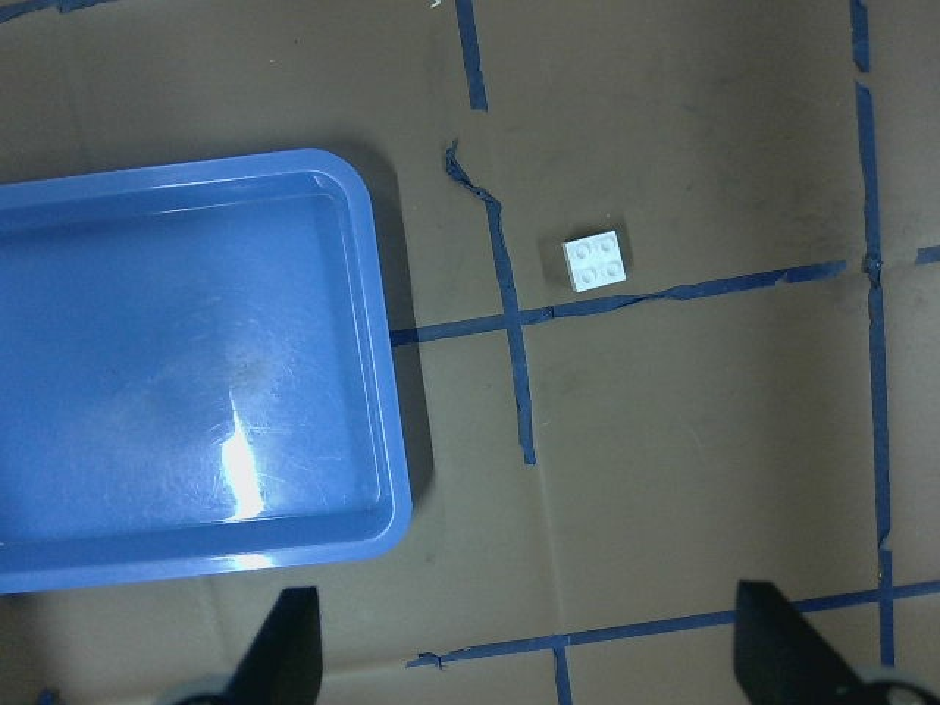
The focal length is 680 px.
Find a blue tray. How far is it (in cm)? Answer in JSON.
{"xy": [200, 425], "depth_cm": 46.5}
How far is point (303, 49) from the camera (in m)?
0.418
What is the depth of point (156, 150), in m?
0.432
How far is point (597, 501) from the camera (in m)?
0.474
